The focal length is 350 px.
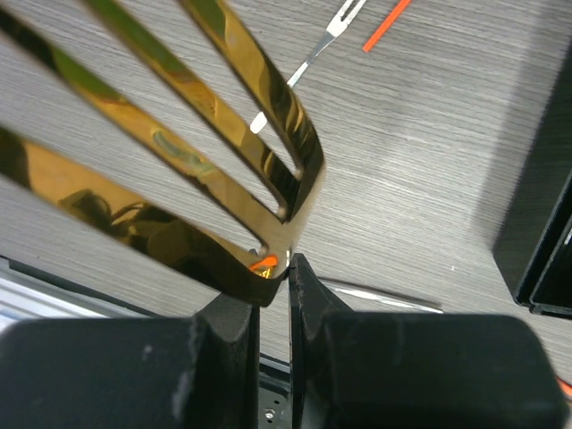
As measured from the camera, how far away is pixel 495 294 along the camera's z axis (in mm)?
276

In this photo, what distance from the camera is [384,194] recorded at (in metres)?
0.26

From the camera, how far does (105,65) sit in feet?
0.86

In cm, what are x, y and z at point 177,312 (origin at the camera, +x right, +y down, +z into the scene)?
(-11.6, 10.2, 37.1)

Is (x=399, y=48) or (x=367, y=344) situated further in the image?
(x=399, y=48)

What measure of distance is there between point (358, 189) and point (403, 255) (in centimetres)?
6.7

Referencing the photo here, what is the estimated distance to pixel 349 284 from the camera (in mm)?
304

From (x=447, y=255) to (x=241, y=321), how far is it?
235mm

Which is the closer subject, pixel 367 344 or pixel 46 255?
pixel 367 344

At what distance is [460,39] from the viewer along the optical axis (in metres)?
0.21

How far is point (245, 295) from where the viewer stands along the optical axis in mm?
96

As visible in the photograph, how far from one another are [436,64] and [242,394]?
8.64 inches

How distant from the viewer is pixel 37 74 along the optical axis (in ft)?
0.92

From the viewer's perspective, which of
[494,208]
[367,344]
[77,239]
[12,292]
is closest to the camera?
[367,344]

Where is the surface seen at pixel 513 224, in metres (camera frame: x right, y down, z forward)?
(0.157, 0.006, 0.241)

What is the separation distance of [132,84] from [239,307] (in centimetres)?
23.9

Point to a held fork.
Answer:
(179, 152)

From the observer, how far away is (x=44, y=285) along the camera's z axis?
406 mm
